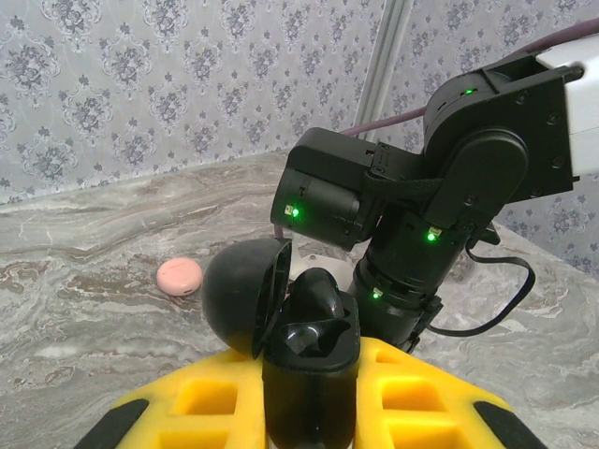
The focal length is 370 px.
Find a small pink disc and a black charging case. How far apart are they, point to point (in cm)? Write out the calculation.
Small pink disc: at (179, 277), depth ≈ 40.0 cm
Black charging case: at (314, 351), depth ≈ 7.4 cm
Offset in the image plane ≈ 13.6 cm
Depth offset = 40.0 − 7.4 = 32.6 cm
Total distance = √(offset in the image plane² + depth offset²) = √(13.6² + 32.6²) = 35.3 cm
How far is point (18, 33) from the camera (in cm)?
41.3
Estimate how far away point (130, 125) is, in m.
0.55
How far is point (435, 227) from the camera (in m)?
0.20
